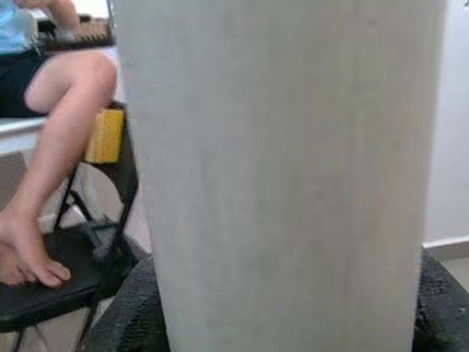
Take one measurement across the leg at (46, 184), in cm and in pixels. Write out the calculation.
Physical size ≈ 47.3 cm
Edge pixels: (27, 265), (79, 53)
Size in pixels = √((79 - 27)² + (265 - 53)²) = 218 px
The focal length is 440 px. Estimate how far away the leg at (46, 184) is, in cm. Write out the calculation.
Depth = focal length · physical size / size in pixels = 440 · 47.3 / 218 = 95.5 cm
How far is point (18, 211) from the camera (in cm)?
86.9
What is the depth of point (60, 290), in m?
0.844
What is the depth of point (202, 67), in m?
0.053
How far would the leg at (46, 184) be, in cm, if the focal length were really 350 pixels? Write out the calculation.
Depth = focal length · physical size / size in pixels = 350 · 47.3 / 218 = 75.9 cm
